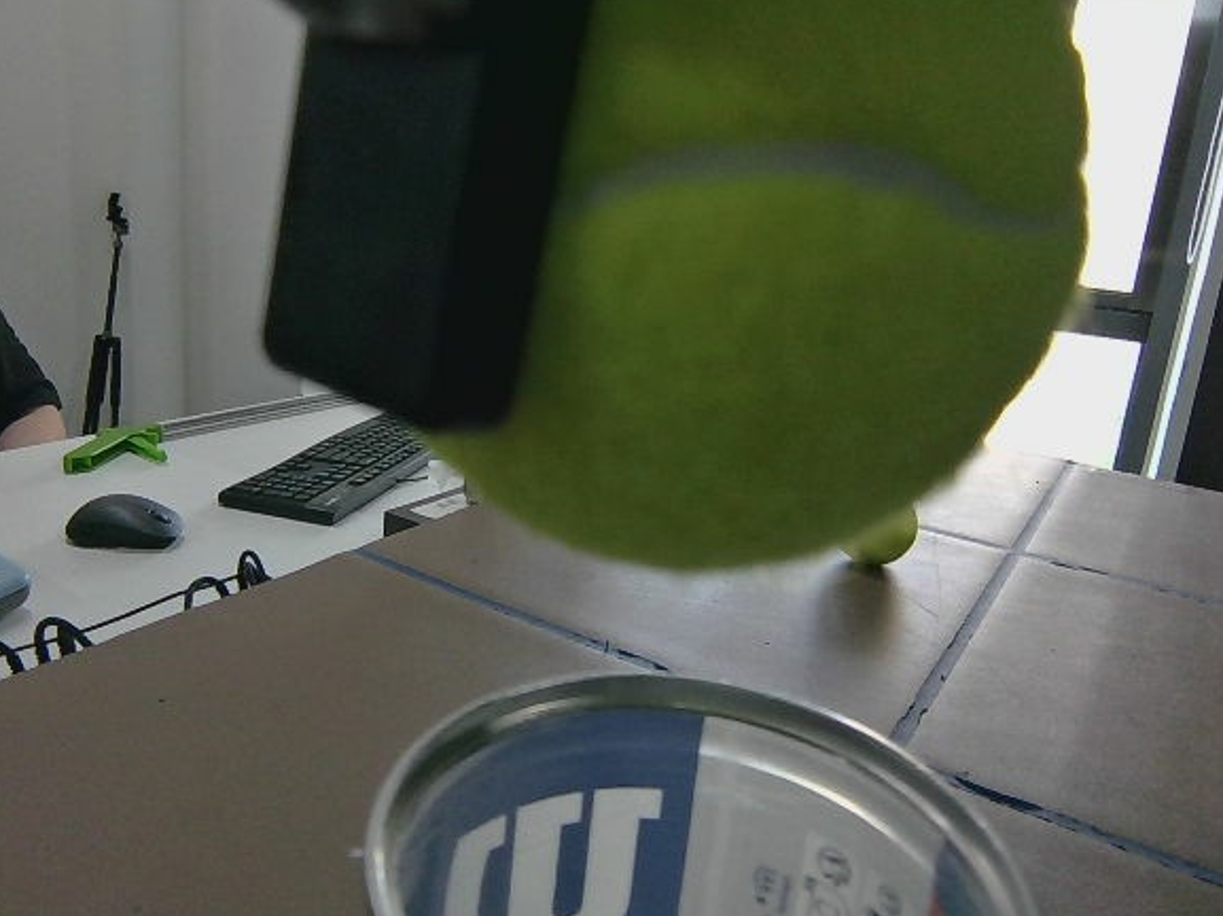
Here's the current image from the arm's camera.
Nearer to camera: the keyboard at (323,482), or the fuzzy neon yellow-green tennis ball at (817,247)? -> fuzzy neon yellow-green tennis ball
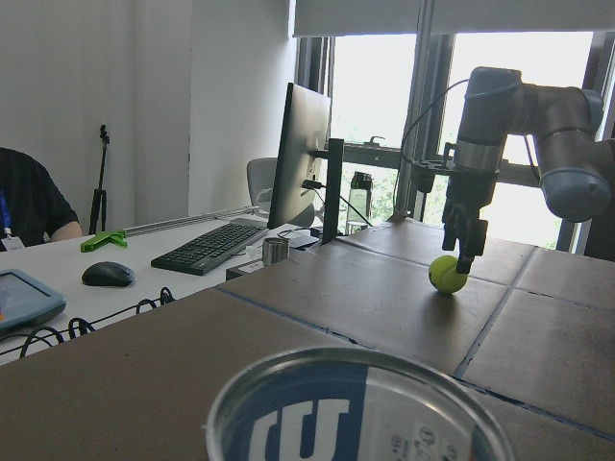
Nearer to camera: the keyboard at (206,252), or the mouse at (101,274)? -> mouse
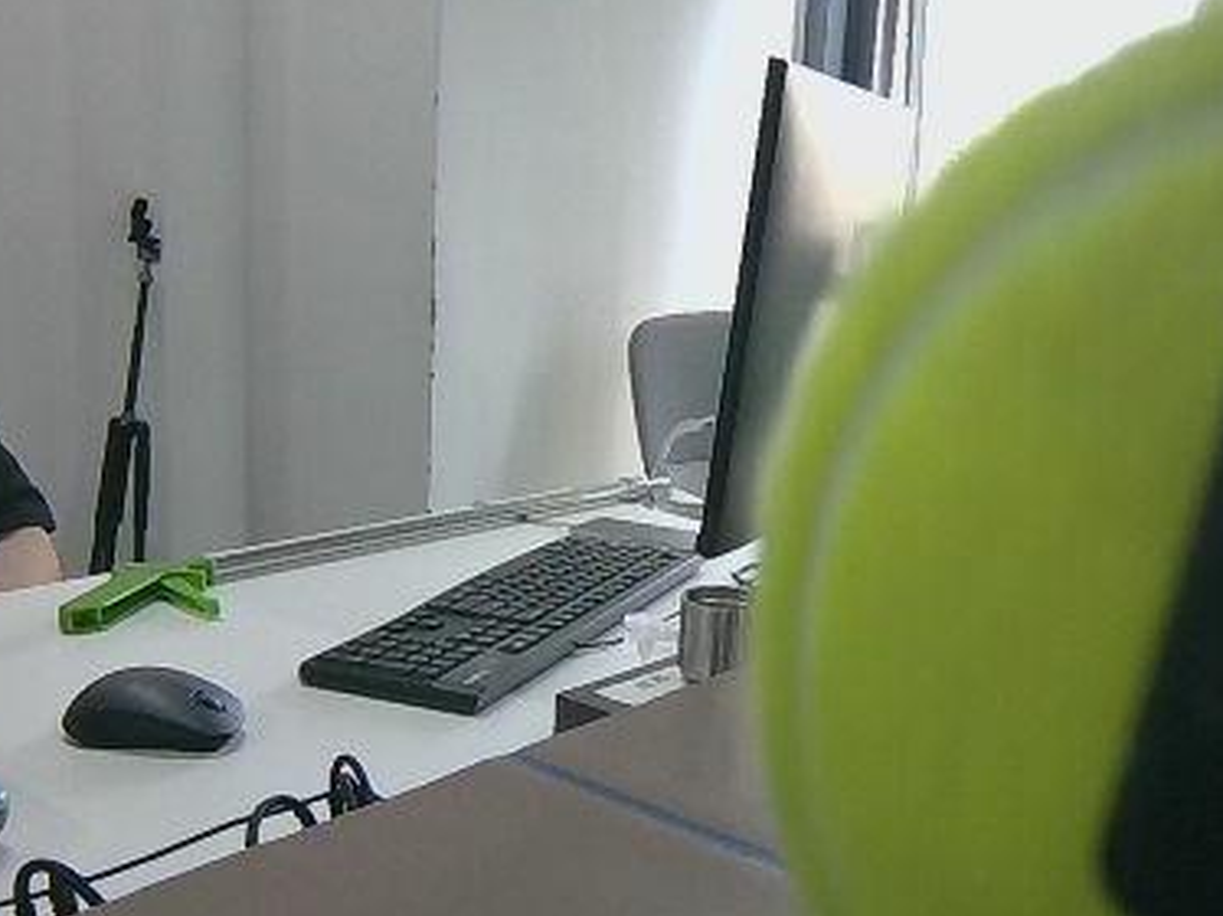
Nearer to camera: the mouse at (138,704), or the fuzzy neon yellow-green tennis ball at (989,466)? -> fuzzy neon yellow-green tennis ball
